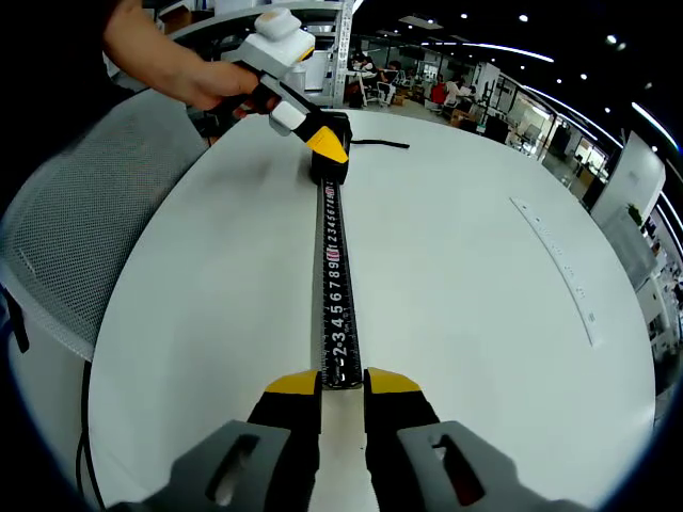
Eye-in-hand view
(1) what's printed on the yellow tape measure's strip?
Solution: The strip is black rather than yellow, and it has mostly white numbers and markings on it.
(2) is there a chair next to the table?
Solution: Yes, a grey mesh chair is at the left side of the table.
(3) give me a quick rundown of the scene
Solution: A wrist or hand-held gripper with yellow-tipped fingers is at the bottom of the view, at the end of a black tape measure stretched across a white table. At the far end of the tape, a person's hand holds a white and black device with a yellow tip. Behind the table is an open office with a dark ceiling, strip lights and people sitting in the background.
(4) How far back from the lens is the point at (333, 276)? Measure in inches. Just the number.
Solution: 6.6
